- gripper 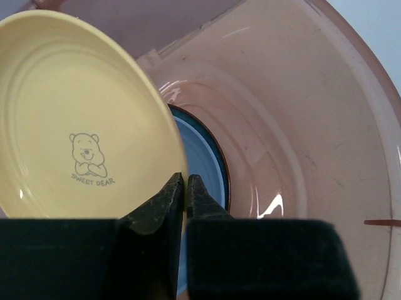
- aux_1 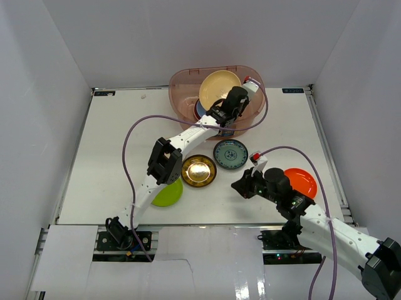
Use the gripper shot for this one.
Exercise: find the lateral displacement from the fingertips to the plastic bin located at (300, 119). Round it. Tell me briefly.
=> 12 cm to the right or so.
